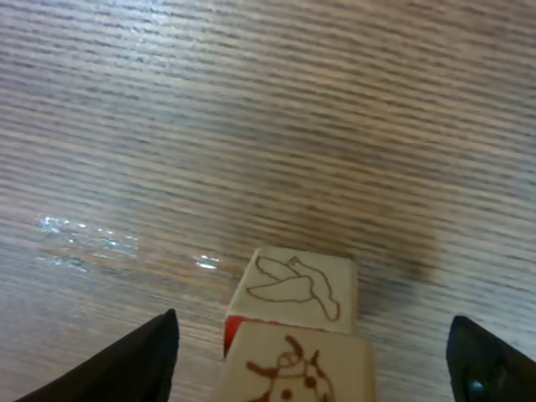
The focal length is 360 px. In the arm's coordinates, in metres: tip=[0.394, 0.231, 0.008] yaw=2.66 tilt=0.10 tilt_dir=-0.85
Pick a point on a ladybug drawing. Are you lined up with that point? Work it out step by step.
Ladybug drawing: pixel (299, 383)
Spot straight below the gripper: (317, 290)
Error right in the image: about 0.001 m
Error up in the image: about 0.013 m, after correcting for the viewing angle (in raw pixels, the point is below the landing spot)
Image right, in the arm's axes = (cos(yaw), sin(yaw)) = (cos(2.66), sin(2.66)) = (-0.886, 0.463)
Image up, in the arm's axes = (-sin(yaw), cos(yaw)) = (-0.463, -0.886)
Move = error right * image right + error up * image up = 0.001 * (-0.886, 0.463) + 0.013 * (-0.463, -0.886) = (-0.007, -0.011) m
Goal = tip + move = (0.394, 0.231) + (-0.007, -0.011) = (0.387, 0.220) m
Length of the move = sqrt((-0.007)^2 + (-0.011)^2) = 0.013 m
Lined up (within 0.02 m)? 0.013 < 0.02, so yes
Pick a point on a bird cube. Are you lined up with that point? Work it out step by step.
Bird cube: pixel (297, 288)
Spot straight below the gripper: (317, 290)
Error right in the image: about -0.003 m
Error up in the image: about 0.015 m
Image right, in the arm's axes = (cos(yaw), sin(yaw)) = (cos(2.66), sin(2.66)) = (-0.886, 0.463)
Image up, in the arm's axes = (-sin(yaw), cos(yaw)) = (-0.463, -0.886)
Move = error right * image right + error up * image up = -0.003 * (-0.886, 0.463) + 0.015 * (-0.463, -0.886) = (-0.004, -0.015) m
Goal = tip + move = (0.394, 0.231) + (-0.004, -0.015) = (0.390, 0.216) m
Length of the move = sqrt((-0.004)^2 + (-0.015)^2) = 0.016 m
Lined up (within 0.02 m)? 0.016 < 0.02, so yes
